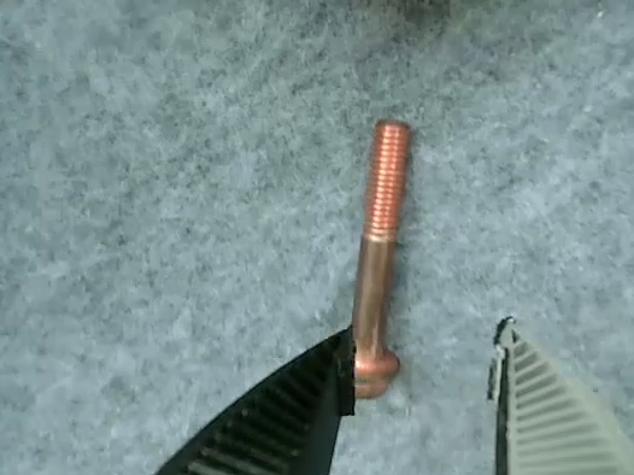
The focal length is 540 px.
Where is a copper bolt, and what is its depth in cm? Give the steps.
Pixel: (377, 256)
Opposite edges: (373, 396), (387, 121)
Apparent span = sqrt((387 - 373)^2 + (396 - 121)^2) = 275 px
True span ≈ 7.5 cm
Depth = focal length * true span / apparent span = 540 * 7.5 / 275 = 14.7 cm
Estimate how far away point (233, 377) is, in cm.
17.1
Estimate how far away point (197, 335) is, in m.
0.166
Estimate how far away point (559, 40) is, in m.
0.131
